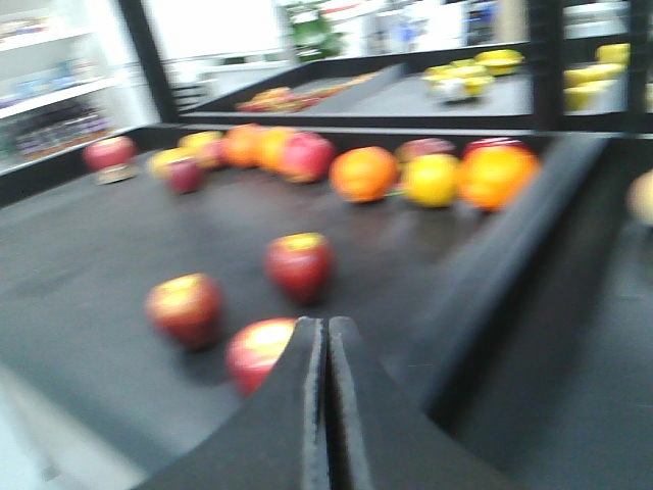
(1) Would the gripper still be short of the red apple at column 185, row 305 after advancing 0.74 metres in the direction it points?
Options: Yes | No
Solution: No
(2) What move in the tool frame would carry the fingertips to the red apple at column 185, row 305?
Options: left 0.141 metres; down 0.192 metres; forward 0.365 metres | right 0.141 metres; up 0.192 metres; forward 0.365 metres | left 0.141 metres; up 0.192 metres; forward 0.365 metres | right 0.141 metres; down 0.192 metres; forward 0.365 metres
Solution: left 0.141 metres; down 0.192 metres; forward 0.365 metres
